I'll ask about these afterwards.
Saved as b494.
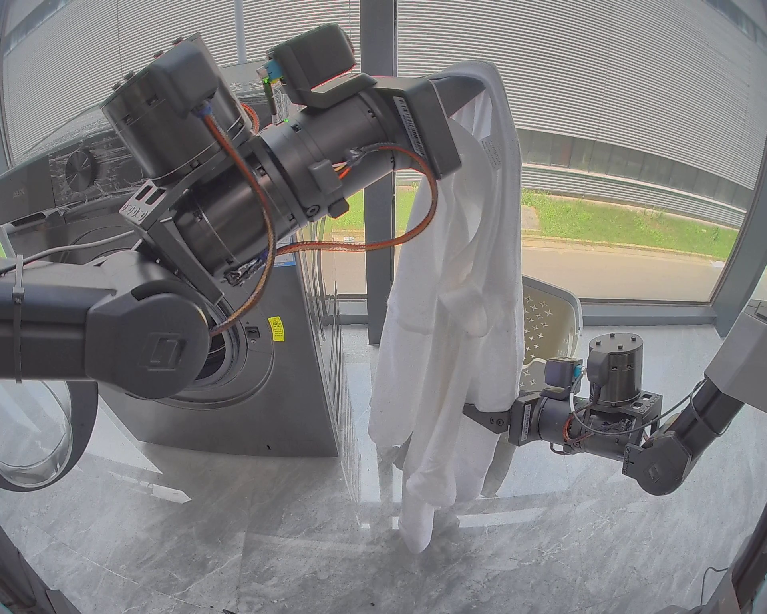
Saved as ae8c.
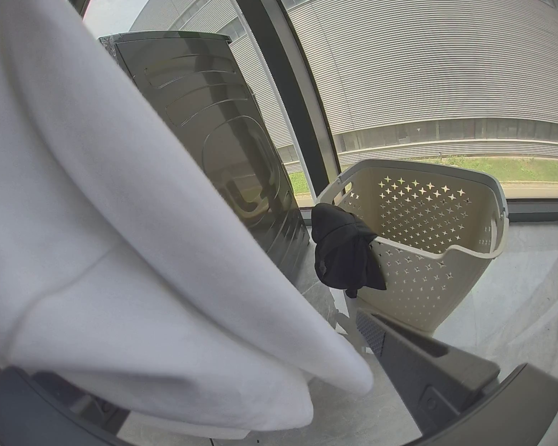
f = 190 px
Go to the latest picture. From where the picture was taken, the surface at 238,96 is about 44.9 centimetres away.
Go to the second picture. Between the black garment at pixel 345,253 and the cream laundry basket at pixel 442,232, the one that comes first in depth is the black garment.
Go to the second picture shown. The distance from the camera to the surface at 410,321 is 39.3 centimetres.
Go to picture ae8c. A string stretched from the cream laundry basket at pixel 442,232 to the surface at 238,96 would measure 68.4 centimetres.
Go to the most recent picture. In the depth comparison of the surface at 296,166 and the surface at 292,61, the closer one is the surface at 292,61.
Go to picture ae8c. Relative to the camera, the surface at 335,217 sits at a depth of 37.3 centimetres.
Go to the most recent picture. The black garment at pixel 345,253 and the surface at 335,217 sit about 7.7 centimetres from each other.
